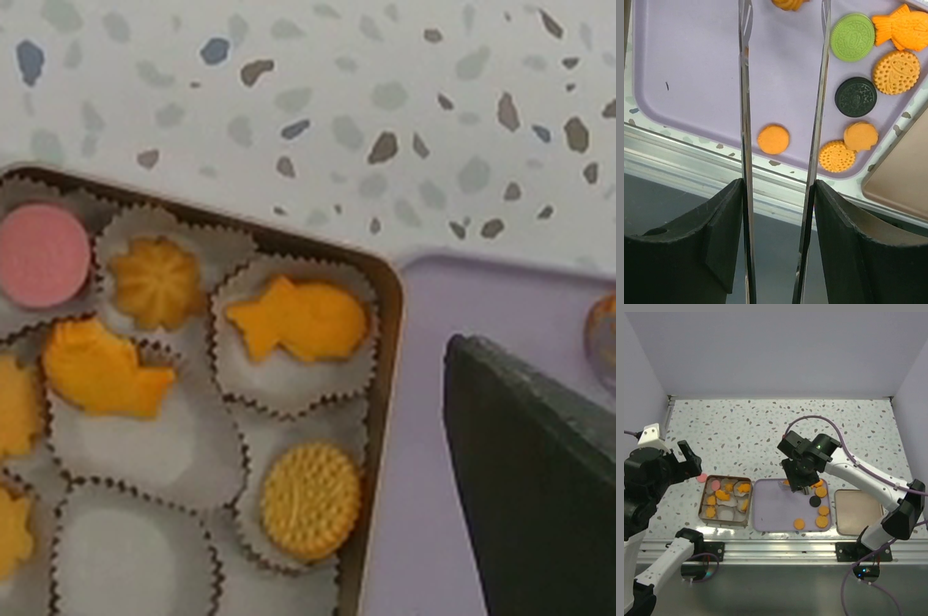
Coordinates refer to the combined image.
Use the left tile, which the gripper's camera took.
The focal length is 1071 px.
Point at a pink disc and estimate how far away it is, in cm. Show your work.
Pixel: (37, 247)
Endpoints: (41, 204), (41, 308)
Apparent size = 308 - 204 = 104 px
Real size ≈ 4.4 cm
Distance = focal length · real size / apparent size = 1071 · 4.4 / 104 = 45.3 cm
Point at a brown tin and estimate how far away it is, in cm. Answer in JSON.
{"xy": [371, 458], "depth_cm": 44.9}
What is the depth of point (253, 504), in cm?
45.4
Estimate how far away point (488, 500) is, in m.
0.129
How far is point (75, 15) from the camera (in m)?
0.501
